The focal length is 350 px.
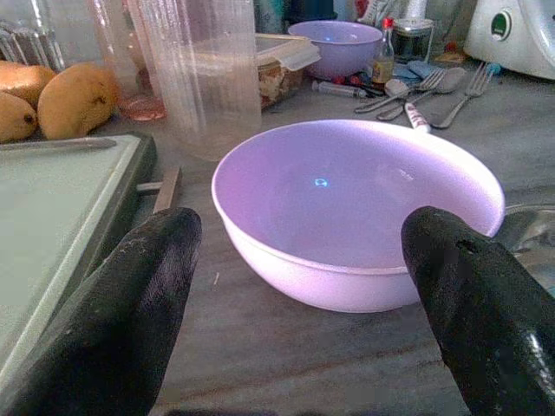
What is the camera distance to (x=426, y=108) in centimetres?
41.5

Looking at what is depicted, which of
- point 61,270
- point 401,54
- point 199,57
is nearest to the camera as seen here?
point 61,270

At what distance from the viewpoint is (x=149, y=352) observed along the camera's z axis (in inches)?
2.63

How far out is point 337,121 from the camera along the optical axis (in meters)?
0.232

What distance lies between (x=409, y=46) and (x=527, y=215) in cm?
42.9

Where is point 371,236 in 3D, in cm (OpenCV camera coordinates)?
(5.7, 1.8, 21.4)

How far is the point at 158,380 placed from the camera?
0.071 meters

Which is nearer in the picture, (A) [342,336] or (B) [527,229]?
(A) [342,336]

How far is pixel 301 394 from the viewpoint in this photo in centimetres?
15.2

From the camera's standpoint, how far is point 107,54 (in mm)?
392

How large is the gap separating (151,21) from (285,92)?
0.200m

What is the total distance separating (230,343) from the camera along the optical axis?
0.173 m

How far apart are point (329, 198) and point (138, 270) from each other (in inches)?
7.02

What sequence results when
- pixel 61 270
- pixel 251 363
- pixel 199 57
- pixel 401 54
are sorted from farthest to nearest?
pixel 401 54, pixel 199 57, pixel 61 270, pixel 251 363

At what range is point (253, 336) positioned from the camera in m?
0.175

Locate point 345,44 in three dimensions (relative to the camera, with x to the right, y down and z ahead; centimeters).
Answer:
(8.8, -21.3, 45.7)

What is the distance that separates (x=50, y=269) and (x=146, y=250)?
160 mm

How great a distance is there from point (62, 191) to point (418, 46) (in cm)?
53.3

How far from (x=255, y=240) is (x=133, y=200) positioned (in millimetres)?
162

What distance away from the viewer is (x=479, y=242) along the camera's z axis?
74 mm

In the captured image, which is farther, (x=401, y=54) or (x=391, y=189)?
(x=401, y=54)

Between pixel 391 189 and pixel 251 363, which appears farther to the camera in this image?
pixel 391 189

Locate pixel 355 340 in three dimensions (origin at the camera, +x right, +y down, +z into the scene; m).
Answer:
(0.037, 0.065, 0.171)
